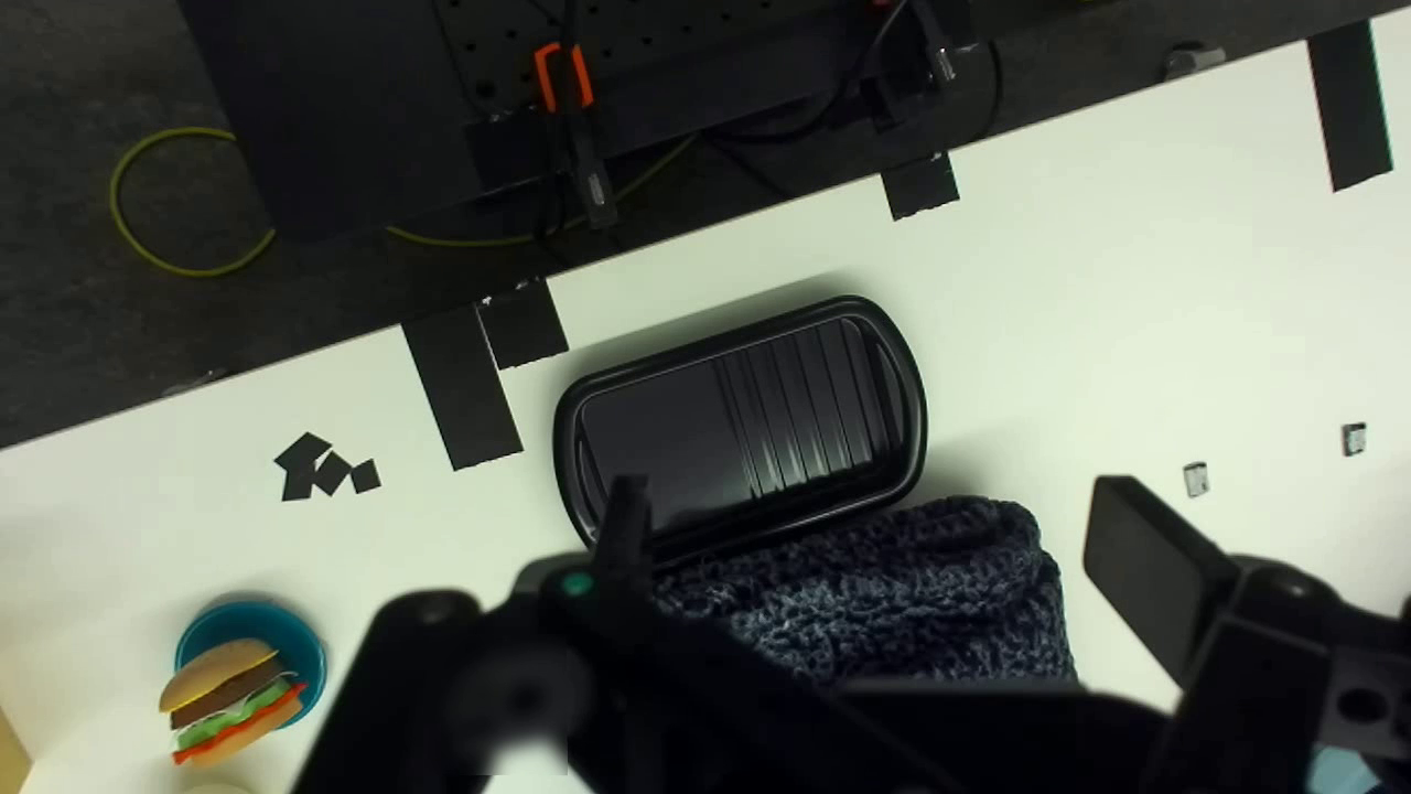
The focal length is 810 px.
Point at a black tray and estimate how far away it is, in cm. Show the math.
Location: (761, 420)
Opposite edges: (560, 495), (922, 383)
Apparent size = sqrt((922 - 560)**2 + (495 - 383)**2) = 379 px
Physical size ~ 26.6 cm
Distance from the camera = focal length * physical size / apparent size = 810 * 26.6 / 379 = 56.8 cm
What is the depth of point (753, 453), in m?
0.586
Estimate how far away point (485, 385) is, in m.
0.564
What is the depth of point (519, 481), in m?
0.580
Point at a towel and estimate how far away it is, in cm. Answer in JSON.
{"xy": [959, 583], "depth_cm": 51.6}
